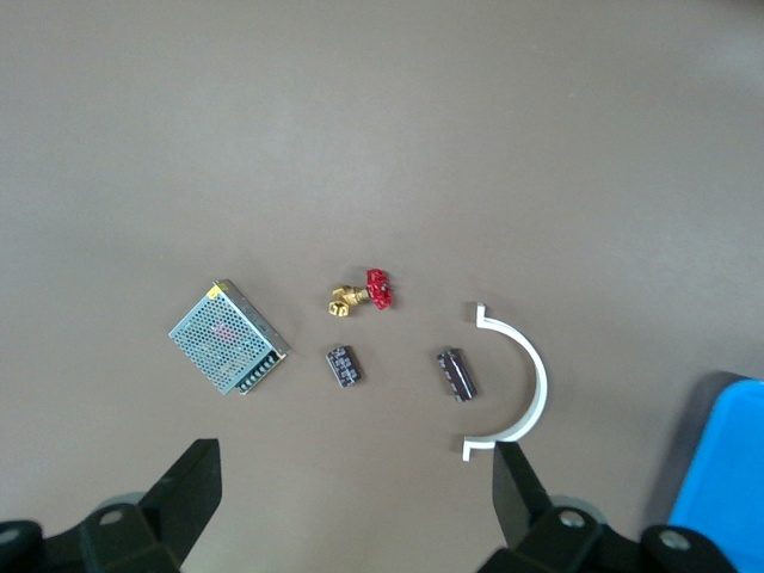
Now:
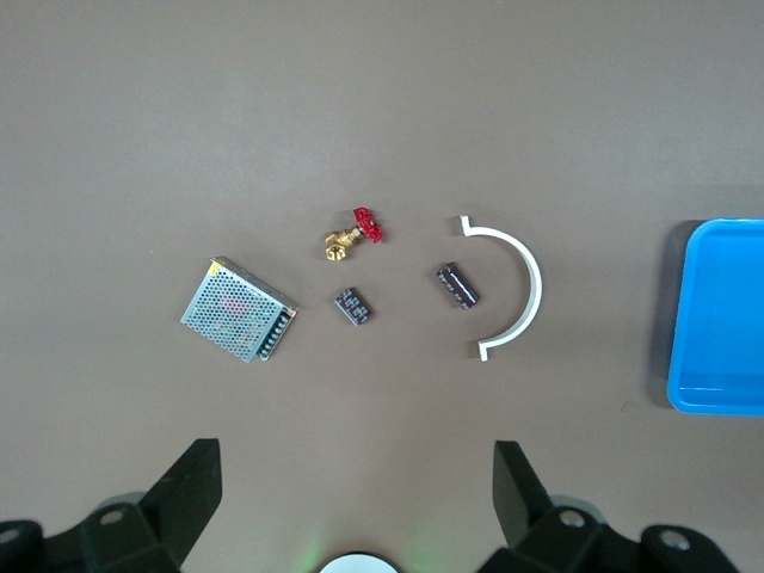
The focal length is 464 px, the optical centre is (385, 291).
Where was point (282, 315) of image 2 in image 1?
[270, 355]
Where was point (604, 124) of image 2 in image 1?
[655, 247]
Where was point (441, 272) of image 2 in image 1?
[442, 357]
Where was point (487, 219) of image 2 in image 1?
[505, 314]
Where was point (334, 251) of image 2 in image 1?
[338, 306]
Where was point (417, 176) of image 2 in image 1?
[443, 250]
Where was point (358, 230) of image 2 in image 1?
[367, 292]
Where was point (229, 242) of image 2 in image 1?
[238, 268]
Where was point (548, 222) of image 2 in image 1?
[570, 334]
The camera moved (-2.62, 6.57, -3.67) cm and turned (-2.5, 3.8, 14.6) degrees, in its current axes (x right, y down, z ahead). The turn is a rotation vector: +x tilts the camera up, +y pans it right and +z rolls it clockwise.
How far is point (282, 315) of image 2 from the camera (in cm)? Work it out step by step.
Match in image 1: (270, 355)
Lens distortion: small
With the camera's turn undone = (270, 355) rotated by (2.5, -3.8, -14.6) degrees = (256, 367)
Shift in y = 367 − 315 = 52 px
Pixels from centre = 367 − 291 = 76 px
Depth = (focal length × move down − pixels from centre × move ahead) ÷ shift = (464 × 6.57 − 76 × (-3.67)) ÷ 52 = (3048.48 − (-278.92)) ÷ 52 = 3327.4 ÷ 52 = 64.0 cm
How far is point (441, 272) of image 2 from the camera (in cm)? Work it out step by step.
Match in image 1: (442, 357)
Lens distortion: small
With the camera's turn undone = (442, 357) rotated by (2.5, -3.8, -14.6) degrees = (423, 324)
Shift in y = 324 − 272 = 52 px
Pixels from centre = 324 − 291 = 33 px
Depth = (focal length × move down − pixels from centre × move ahead) ÷ shift = (464 × 6.57 − 33 × (-3.67)) ÷ 52 = (3048.48 − (-121.11)) ÷ 52 = 3169.59 ÷ 52 = 61.0 cm
